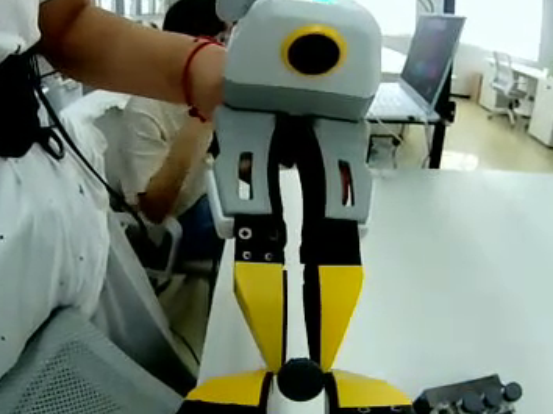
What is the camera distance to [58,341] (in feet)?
0.635

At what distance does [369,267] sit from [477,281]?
0.158 meters

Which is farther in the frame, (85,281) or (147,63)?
(147,63)

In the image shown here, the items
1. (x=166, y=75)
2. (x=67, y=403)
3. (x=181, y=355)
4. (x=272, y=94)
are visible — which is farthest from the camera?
(x=181, y=355)

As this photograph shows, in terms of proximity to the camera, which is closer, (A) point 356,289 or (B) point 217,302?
(A) point 356,289

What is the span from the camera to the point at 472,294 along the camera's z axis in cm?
37.3

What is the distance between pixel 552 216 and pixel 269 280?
0.672 meters

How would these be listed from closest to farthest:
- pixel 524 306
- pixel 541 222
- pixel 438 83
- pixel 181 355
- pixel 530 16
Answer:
pixel 524 306 < pixel 181 355 < pixel 541 222 < pixel 438 83 < pixel 530 16

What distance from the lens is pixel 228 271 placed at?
44.1 centimetres

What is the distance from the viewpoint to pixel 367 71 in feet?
0.463

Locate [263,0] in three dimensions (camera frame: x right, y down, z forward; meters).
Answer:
(-0.006, -0.089, 0.123)

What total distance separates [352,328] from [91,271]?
0.277m

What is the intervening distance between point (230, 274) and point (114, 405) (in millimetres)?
241

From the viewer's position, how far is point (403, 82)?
85.7 centimetres

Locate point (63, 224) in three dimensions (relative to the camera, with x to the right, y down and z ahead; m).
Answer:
(-0.164, 0.012, 0.217)

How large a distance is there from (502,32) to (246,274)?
16.981 feet

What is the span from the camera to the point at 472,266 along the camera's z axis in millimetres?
416

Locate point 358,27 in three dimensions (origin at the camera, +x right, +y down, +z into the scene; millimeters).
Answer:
(34, -77, 124)

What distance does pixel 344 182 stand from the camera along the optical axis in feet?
0.529

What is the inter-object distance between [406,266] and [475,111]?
4.250m

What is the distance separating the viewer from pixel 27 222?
0.574ft

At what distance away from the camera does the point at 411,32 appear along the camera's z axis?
3.667 m

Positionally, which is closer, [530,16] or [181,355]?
[181,355]
